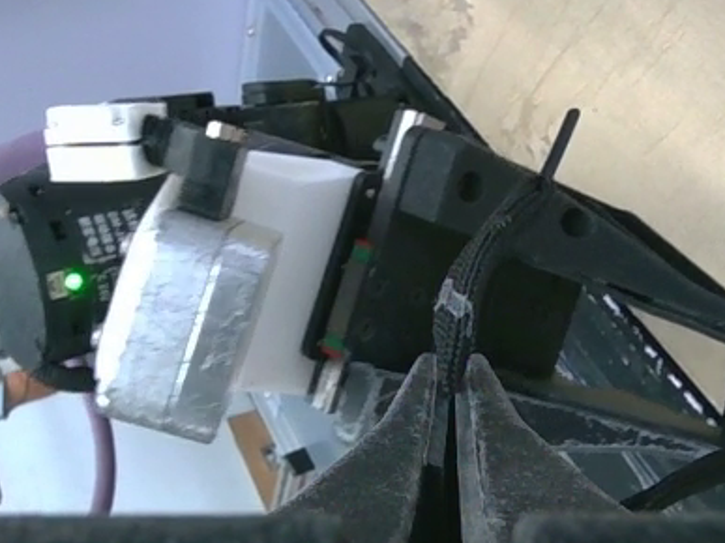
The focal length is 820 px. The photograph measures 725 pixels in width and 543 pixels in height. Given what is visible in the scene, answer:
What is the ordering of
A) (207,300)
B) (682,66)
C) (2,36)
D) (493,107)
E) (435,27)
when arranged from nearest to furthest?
(207,300), (682,66), (493,107), (435,27), (2,36)

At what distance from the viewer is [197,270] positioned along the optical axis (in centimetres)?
16.1

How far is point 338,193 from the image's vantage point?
0.645ft

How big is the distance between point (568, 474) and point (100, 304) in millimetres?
170

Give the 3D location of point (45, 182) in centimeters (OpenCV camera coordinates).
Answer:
(-8.5, -2.4, 23.1)

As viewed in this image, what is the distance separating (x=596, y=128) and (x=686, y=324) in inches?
9.54

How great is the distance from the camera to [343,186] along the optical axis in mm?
197

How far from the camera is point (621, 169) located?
1.378 feet

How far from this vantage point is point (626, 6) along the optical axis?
393 millimetres

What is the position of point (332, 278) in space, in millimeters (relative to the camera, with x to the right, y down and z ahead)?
(-7, 2, 201)

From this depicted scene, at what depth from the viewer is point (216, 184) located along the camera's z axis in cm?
17.6

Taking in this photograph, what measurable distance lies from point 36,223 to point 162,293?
8.0 centimetres

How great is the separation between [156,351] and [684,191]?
302mm

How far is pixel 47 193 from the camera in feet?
0.75

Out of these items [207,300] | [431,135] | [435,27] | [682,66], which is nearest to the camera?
[207,300]

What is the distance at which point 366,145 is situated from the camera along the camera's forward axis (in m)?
0.54

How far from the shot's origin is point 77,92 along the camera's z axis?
2.601ft

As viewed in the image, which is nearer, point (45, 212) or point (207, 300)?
point (207, 300)

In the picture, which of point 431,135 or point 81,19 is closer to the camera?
point 431,135

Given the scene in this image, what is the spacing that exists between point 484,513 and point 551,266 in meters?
0.13

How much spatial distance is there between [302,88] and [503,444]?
460mm

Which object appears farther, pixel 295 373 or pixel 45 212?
pixel 45 212

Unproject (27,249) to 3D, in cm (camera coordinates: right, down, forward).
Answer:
(-8.6, -0.5, 22.2)
